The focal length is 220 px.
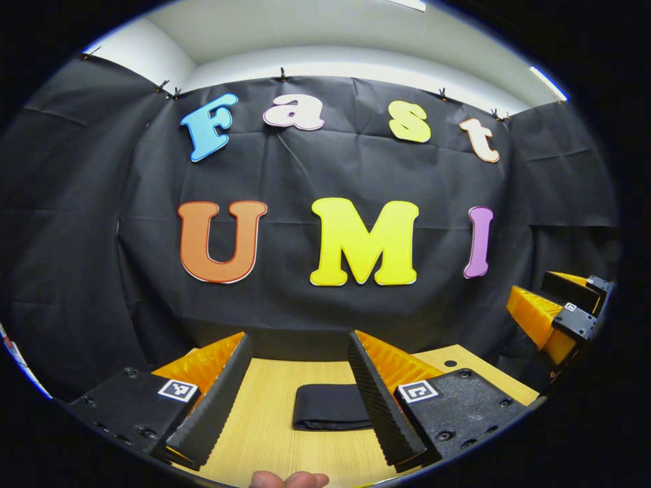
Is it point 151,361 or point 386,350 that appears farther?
point 151,361

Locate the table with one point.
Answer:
[260, 434]

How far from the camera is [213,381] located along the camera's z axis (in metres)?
0.064

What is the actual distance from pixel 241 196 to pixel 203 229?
13.9 centimetres

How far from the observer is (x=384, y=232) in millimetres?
539

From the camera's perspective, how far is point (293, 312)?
0.529 meters

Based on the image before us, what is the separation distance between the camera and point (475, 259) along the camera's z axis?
1.933 feet

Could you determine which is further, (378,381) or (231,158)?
(231,158)

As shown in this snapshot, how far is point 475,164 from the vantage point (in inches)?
23.02

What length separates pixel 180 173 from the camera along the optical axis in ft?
1.523

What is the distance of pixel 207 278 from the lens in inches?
19.32

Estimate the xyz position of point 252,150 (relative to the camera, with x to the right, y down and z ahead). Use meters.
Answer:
(-0.181, -0.274, 0.488)

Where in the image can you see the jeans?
(329,415)

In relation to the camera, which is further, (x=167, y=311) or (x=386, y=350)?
(x=167, y=311)

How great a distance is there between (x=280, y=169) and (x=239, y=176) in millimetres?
107

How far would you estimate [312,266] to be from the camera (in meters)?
0.522

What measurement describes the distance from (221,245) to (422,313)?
601mm

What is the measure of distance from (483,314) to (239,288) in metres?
0.836

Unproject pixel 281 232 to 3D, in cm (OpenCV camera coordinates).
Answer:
(-10.7, -3.3, 51.3)
